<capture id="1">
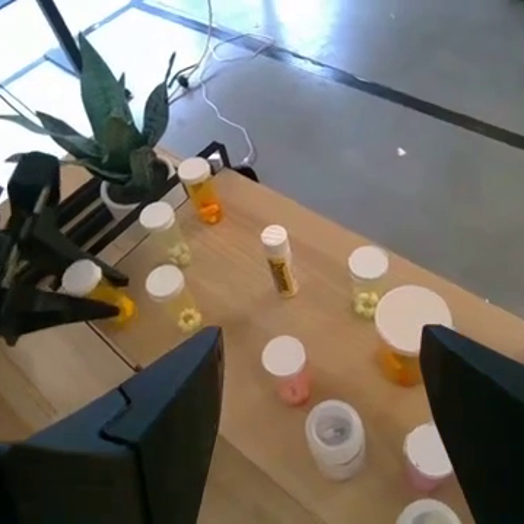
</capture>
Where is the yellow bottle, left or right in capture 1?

left

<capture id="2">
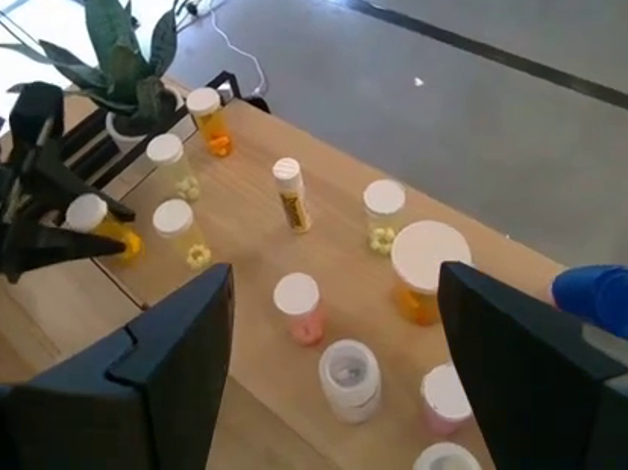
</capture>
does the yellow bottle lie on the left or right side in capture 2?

left

